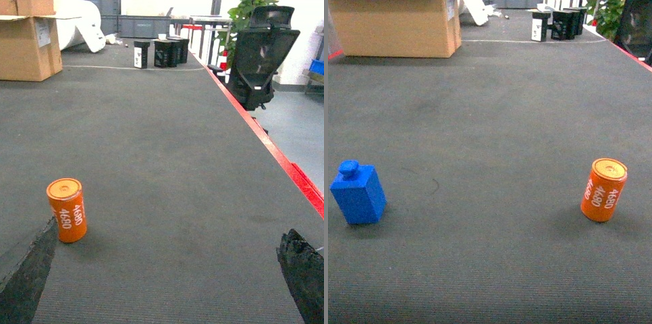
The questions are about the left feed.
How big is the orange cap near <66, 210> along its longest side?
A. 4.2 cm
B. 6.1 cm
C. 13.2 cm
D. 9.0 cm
D

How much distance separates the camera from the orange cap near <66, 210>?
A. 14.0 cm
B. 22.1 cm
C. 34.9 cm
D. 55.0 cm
C

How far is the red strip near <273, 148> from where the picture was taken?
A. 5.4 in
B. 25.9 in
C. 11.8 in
B

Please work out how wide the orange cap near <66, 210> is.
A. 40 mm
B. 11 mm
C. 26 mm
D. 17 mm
A

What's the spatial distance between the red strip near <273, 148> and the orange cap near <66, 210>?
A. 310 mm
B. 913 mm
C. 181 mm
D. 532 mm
D

